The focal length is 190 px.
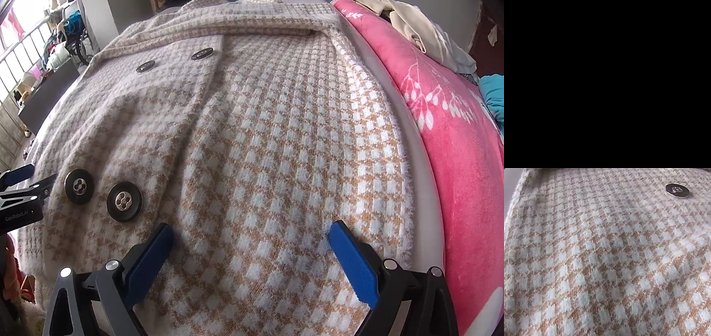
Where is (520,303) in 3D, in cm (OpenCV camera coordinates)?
(-5.8, 3.3, 11.2)

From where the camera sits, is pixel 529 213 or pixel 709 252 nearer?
pixel 709 252

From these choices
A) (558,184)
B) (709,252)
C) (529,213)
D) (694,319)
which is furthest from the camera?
(558,184)

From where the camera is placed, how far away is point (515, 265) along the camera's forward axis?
0.131 meters

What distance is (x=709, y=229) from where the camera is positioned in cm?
14.0

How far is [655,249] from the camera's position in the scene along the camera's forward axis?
0.143 metres

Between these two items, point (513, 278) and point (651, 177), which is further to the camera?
point (651, 177)

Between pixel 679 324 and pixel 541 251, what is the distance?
112mm

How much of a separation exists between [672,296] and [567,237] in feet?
0.300

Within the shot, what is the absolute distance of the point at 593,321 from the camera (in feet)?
0.335

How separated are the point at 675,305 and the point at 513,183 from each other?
26.5 cm

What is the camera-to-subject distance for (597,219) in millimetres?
163

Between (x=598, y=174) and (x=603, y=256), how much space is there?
14.4 cm

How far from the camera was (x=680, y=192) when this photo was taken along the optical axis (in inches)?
7.67

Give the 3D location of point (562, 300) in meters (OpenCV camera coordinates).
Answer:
(-0.028, 0.030, 0.112)

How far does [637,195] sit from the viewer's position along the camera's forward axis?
199 millimetres

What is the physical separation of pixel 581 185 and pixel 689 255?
0.148 metres

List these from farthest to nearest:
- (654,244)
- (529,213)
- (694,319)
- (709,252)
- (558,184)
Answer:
(558,184), (529,213), (654,244), (709,252), (694,319)

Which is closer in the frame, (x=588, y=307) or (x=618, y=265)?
(x=588, y=307)

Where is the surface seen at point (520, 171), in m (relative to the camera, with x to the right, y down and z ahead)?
(-0.140, -0.145, 0.276)

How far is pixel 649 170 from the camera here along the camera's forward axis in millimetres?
238

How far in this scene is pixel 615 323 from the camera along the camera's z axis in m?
0.103
